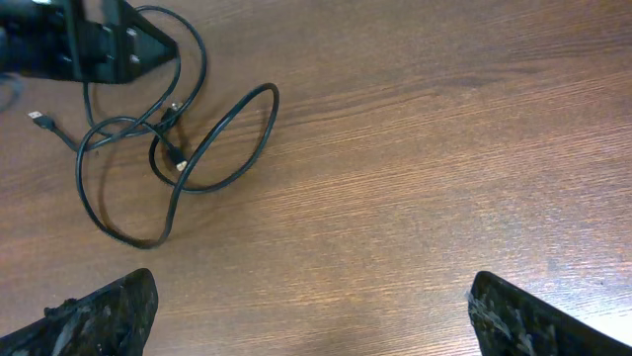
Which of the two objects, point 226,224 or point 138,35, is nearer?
point 138,35

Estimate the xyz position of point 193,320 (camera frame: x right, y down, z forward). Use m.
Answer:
(-0.120, 0.144, 0.319)

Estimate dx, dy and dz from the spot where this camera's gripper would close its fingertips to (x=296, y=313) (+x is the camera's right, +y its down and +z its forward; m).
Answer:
(-0.015, 0.094, 0.206)

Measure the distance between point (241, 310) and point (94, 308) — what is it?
0.856 feet

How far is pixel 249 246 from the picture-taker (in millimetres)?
327

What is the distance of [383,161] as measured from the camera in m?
0.321

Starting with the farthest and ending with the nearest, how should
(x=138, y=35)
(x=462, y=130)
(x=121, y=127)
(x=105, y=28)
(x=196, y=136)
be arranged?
(x=121, y=127) → (x=196, y=136) → (x=462, y=130) → (x=138, y=35) → (x=105, y=28)

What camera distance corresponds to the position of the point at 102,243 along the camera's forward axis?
364 mm

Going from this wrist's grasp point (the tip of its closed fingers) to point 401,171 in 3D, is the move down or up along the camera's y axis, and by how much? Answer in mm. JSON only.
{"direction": "up", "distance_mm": 40}

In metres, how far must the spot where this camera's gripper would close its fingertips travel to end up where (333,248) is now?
0.218

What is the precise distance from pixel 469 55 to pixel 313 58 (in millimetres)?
167

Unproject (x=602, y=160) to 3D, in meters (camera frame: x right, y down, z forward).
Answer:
(0.255, -0.014, 0.280)

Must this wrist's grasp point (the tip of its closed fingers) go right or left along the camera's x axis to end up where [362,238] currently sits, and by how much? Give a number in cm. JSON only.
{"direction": "right", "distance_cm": 4.7}

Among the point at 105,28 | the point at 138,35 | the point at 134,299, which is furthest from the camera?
the point at 138,35

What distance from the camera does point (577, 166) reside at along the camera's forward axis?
11.13 inches

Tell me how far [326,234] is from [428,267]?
0.319 feet

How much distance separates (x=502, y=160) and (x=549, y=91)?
8.4 cm

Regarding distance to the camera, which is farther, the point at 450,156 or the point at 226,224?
the point at 226,224

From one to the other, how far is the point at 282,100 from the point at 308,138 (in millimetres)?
58

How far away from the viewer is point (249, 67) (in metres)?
0.385

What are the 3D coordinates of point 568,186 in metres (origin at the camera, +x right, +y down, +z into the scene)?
(0.225, 0.009, 0.280)

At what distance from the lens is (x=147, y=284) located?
0.294 feet

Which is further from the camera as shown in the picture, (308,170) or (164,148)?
(164,148)

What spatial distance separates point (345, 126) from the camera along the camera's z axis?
339 millimetres

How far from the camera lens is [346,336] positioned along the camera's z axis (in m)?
0.287

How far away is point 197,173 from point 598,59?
1.379 ft

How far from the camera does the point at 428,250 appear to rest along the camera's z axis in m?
0.291
